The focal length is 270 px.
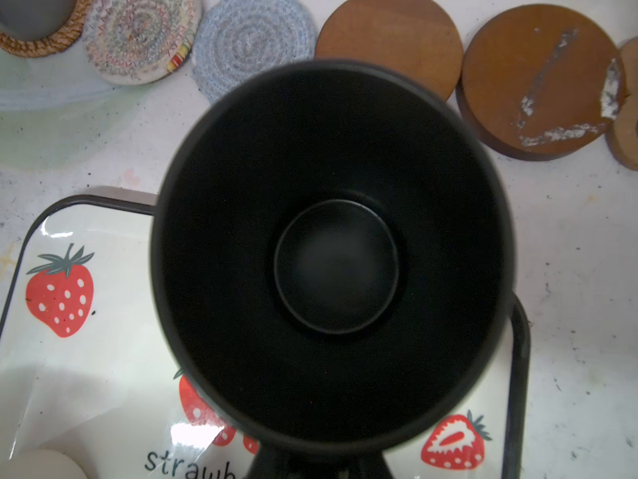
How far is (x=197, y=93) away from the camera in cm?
22.8

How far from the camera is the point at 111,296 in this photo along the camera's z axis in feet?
0.66

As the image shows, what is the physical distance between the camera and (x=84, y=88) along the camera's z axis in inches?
9.35

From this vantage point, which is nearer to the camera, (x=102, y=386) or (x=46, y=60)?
(x=102, y=386)

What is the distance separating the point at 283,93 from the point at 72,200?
21.5cm

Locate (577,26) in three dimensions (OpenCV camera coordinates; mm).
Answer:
(184, -141, 200)

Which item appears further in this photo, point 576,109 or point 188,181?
point 576,109

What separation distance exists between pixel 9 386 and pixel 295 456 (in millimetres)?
257

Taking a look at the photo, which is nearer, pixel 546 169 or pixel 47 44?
pixel 546 169

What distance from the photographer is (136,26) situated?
9.30 inches

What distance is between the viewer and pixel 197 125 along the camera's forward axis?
66 millimetres

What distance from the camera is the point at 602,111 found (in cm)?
18.8

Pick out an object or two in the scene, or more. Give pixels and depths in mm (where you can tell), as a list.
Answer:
- black mug (336, 256)
- tray (79, 198): 200 mm

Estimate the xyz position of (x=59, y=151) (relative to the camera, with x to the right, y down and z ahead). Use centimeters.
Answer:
(-21.9, -6.9, 22.9)

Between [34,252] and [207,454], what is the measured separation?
0.19 m

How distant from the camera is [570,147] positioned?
18.6 cm

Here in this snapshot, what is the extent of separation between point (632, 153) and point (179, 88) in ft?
1.11

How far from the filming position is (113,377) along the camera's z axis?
19.0 cm
